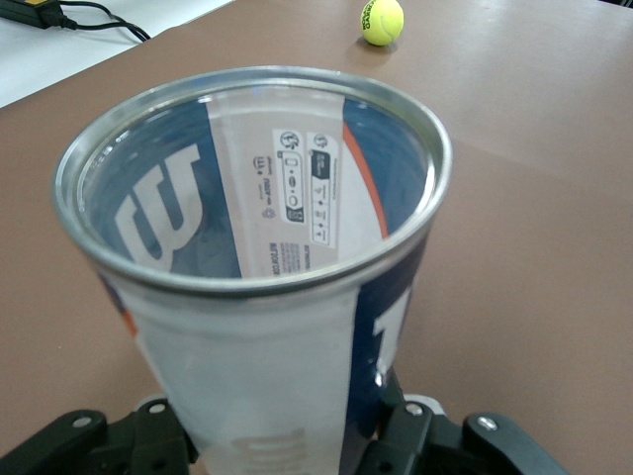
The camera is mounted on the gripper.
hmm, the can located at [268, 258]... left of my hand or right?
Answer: left
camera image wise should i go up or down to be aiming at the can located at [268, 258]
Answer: up
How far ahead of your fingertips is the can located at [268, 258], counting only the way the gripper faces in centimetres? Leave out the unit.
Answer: 1.2
